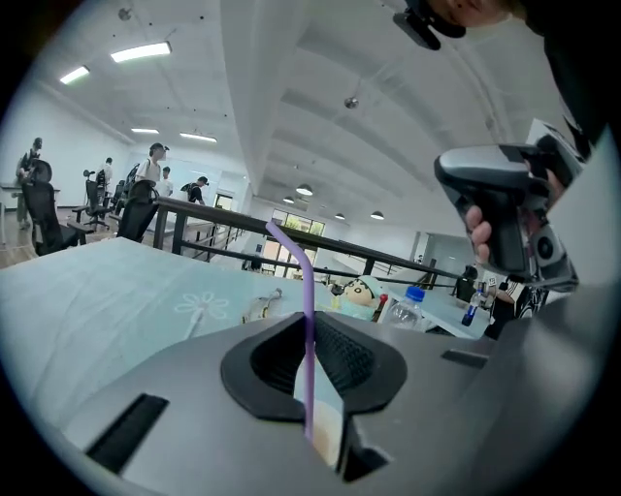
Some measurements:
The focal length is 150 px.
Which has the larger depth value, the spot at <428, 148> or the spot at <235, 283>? The spot at <428, 148>.
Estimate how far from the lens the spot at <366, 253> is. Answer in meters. About 1.08 m.
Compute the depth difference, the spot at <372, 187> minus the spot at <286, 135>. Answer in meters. About 1.96 m.
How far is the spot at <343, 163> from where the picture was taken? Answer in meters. About 4.38 m.
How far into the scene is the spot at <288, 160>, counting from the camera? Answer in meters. About 4.93 m.
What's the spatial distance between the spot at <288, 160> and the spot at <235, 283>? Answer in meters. About 5.52 m.
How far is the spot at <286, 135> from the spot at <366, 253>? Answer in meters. About 4.18 m.
